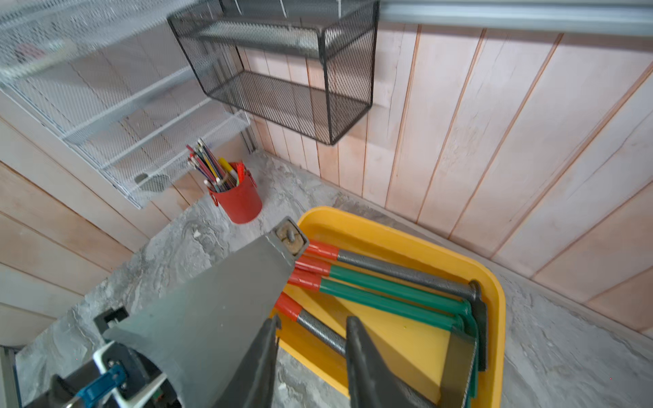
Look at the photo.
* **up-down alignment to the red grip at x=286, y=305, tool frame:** 8.6 in down.
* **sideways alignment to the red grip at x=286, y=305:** 1.8 in to the left.
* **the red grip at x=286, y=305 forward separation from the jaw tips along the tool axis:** 7.8 in.
